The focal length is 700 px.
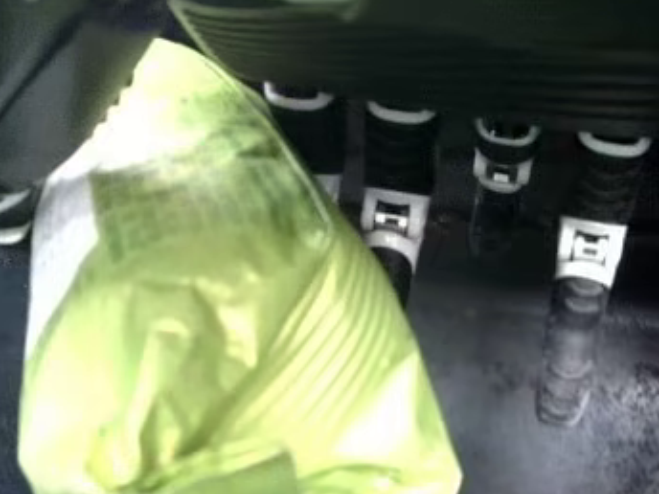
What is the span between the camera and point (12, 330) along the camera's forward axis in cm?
30.8

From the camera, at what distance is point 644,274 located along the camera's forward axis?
12.20 inches

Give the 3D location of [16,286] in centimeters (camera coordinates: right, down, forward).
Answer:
(-14.6, 1.8, 30.9)

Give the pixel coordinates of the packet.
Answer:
(219, 357)

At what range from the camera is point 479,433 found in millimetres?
343

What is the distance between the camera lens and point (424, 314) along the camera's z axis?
37.9 cm

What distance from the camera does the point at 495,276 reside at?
0.361 m

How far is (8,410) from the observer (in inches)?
12.07

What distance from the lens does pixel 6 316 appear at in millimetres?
305

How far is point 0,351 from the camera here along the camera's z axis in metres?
0.303
